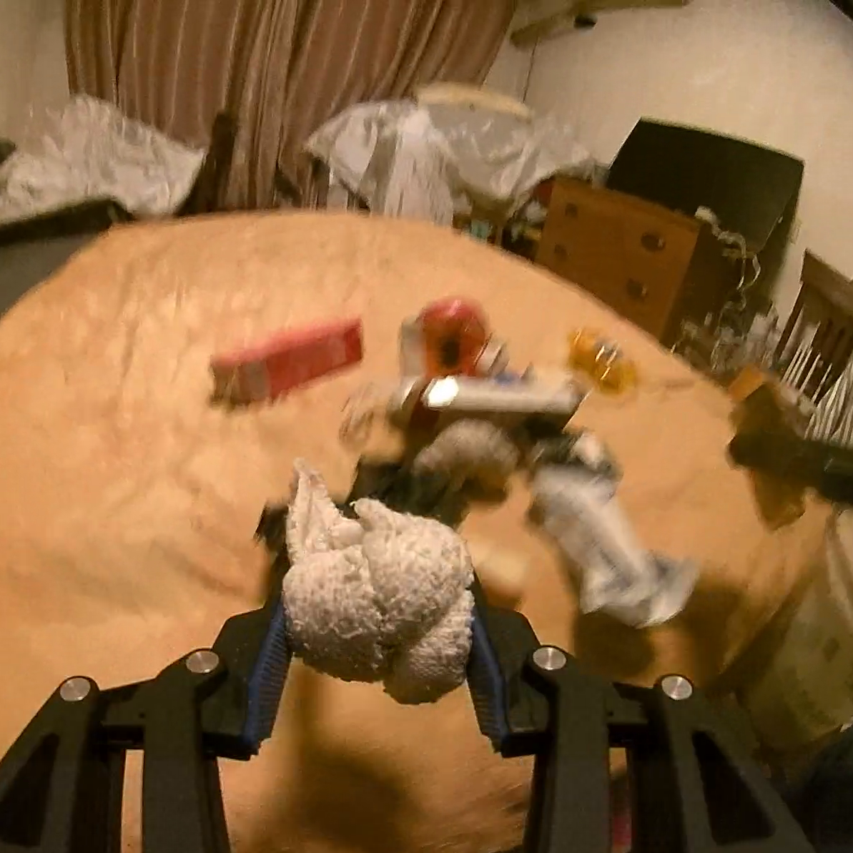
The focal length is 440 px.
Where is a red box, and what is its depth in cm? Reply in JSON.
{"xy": [267, 369], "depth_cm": 31.7}
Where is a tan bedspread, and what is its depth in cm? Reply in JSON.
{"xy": [65, 514], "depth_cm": 21.4}
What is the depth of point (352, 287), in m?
0.589
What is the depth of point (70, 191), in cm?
111.5
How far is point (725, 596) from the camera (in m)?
0.228
